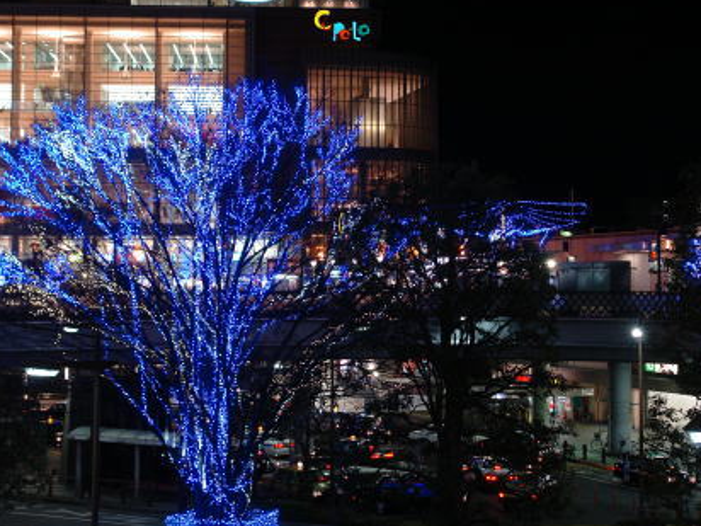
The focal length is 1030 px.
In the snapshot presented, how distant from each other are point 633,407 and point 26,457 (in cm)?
3794

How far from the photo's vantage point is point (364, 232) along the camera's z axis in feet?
69.0

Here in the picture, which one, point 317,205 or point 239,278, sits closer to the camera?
point 239,278

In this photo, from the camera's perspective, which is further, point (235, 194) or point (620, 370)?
point (620, 370)

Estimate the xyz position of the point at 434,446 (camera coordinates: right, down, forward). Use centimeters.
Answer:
(161, 352, 1961)

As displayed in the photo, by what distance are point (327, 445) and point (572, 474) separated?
505cm

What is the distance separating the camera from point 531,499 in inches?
763

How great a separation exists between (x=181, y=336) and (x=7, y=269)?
313 inches

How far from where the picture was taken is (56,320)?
87.0 ft

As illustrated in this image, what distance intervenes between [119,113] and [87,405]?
794 inches

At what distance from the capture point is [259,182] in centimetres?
2276

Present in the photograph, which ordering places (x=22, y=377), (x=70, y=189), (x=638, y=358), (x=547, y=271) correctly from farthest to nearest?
(x=22, y=377), (x=638, y=358), (x=70, y=189), (x=547, y=271)

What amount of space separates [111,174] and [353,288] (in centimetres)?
719

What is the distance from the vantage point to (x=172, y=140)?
23.2 m

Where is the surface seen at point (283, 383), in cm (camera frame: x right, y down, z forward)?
(-148, 265, 2253)

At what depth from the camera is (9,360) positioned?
103 feet

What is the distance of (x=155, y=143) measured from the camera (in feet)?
75.5

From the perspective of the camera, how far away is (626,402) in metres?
52.7

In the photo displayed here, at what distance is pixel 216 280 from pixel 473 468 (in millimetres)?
6336

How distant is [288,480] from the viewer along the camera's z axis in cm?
4096

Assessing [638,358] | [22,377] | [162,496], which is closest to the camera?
[638,358]

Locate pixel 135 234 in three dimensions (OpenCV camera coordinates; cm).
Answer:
(-502, -67, 2400)

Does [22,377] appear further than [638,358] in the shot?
Yes
